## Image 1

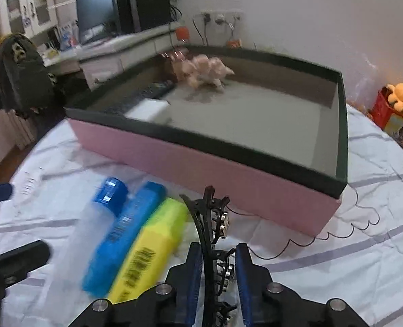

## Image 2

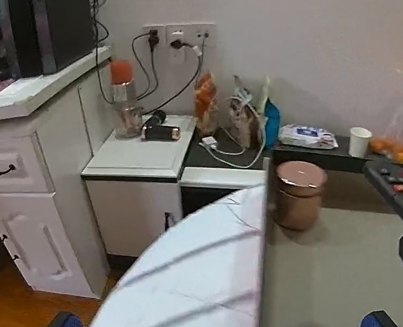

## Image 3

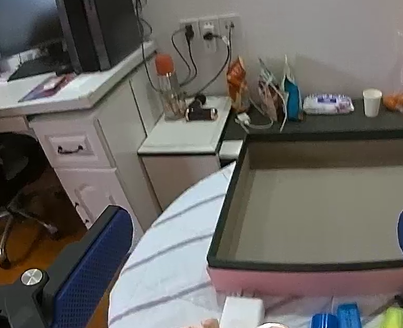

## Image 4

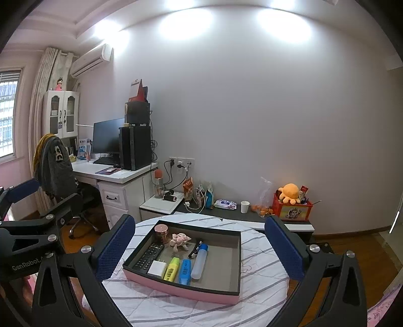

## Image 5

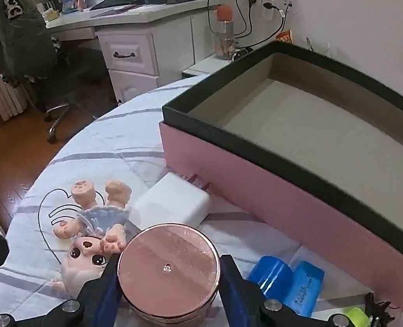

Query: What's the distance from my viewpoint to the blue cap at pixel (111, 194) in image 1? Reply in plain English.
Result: 0.156 m from the camera.
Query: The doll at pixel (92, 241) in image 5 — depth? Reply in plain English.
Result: 0.119 m or so.
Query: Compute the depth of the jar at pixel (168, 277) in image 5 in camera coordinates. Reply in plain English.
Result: About 0.086 m from the camera.
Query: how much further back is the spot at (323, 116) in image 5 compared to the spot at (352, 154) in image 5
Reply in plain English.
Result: The gap is 0.043 m.
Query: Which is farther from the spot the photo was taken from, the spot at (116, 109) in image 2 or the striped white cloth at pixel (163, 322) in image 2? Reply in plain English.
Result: The spot at (116, 109) in image 2, I'd say.
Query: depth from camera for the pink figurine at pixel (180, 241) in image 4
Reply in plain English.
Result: Roughly 0.413 m from the viewpoint.
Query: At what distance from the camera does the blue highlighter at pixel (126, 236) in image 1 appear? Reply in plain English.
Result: Maybe 0.135 m.
